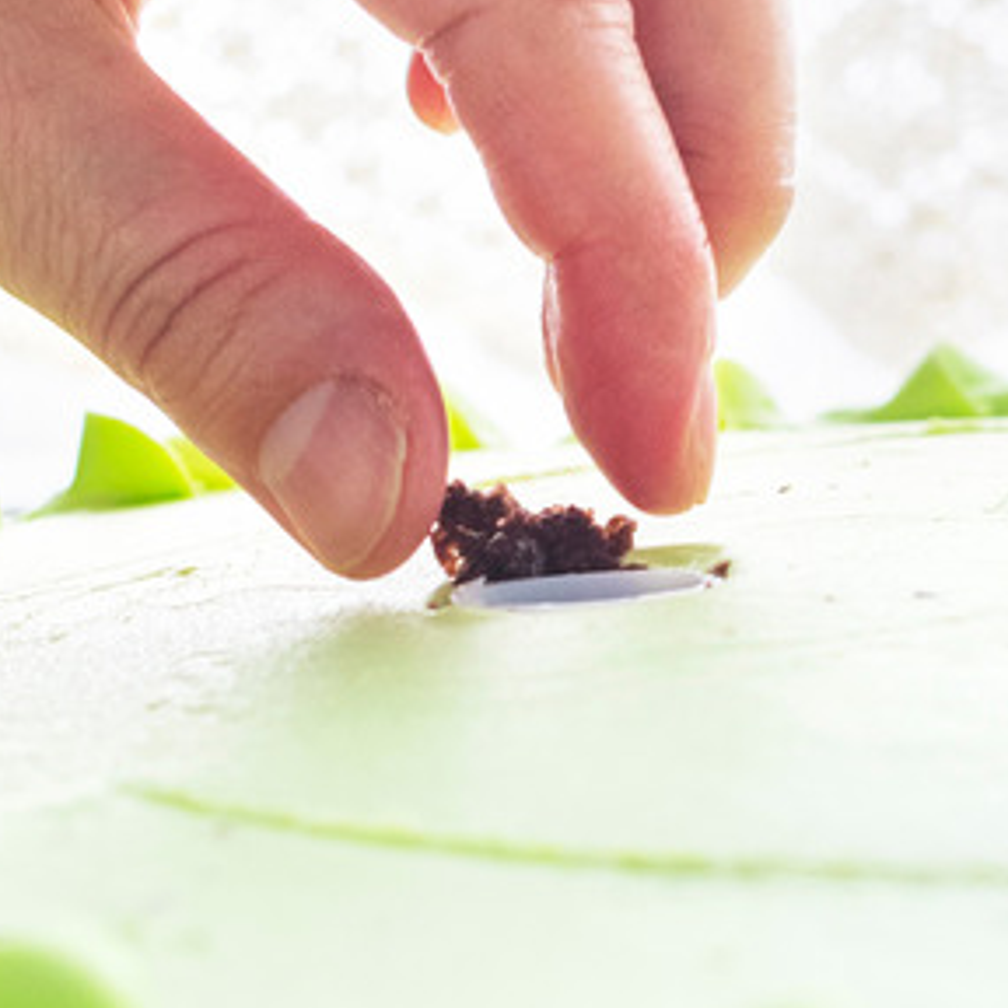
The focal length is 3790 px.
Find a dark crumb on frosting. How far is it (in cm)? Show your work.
Location: (523, 537)
Endpoints: (428, 533), (635, 547)
Span in pixels = sqrt((635 - 428)**2 + (547 - 533)**2) = 207 px
Actual span ~ 1.5 cm
Depth = focal length * actual span / span in pixels = 3790 * 1.5 / 207 = 27.5 cm
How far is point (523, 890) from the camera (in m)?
0.209
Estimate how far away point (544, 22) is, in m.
0.273
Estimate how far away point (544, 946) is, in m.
0.203
